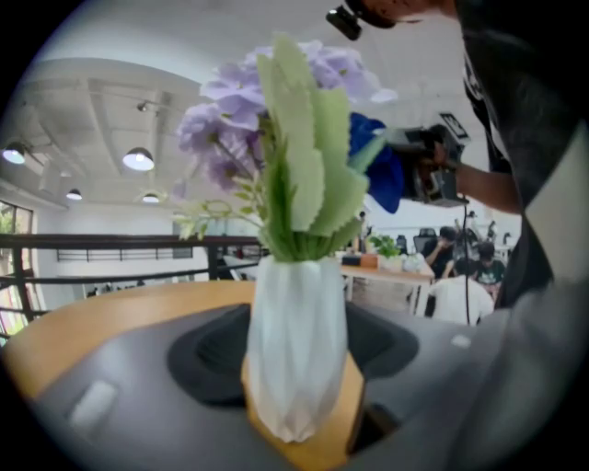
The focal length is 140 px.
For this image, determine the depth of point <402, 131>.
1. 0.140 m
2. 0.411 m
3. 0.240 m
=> 1. 0.140 m
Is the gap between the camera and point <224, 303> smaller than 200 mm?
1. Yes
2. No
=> 2. No
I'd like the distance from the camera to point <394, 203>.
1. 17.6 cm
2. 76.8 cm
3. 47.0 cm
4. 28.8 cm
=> 1. 17.6 cm
